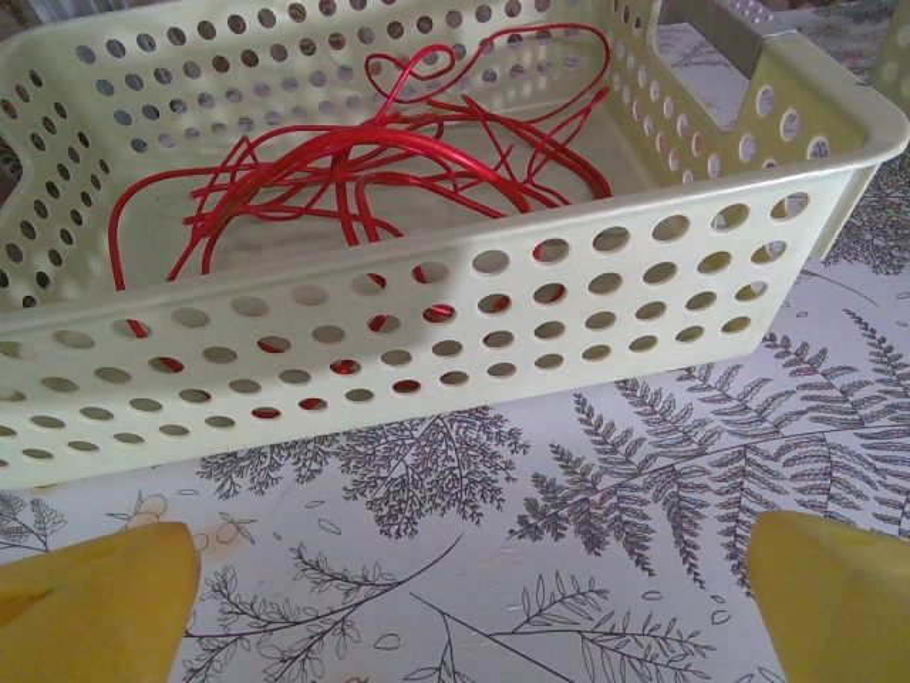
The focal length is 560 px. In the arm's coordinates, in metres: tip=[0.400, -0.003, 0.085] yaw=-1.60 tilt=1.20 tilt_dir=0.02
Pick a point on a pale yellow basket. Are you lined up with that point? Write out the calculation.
Pale yellow basket: at (677, 269)
Spot straight below the gripper: (500, 649)
Offset right in the picture ~ 0.054 m
Offset up in the picture ~ 0.074 m
Picture right, in the arm's axes = (cos(yaw), sin(yaw)) = (cos(-1.60), sin(-1.60)) = (-0.029, -1.000)
Picture up, in the arm's axes = (-sin(yaw), cos(yaw)) = (1.000, -0.029)
Move = offset right * picture right + offset up * picture up = 0.054 * (-0.029, -1.000) + 0.074 * (1.000, -0.029) = (0.072, -0.056) m
New position = tip + move = (0.400, -0.003) + (0.072, -0.056) = (0.472, -0.059) m
Distance to move = sqrt(0.072**2 + (-0.056)**2) = 0.091 m
Lined up (within 0.02 m)? 0.091 >= 0.02, so no
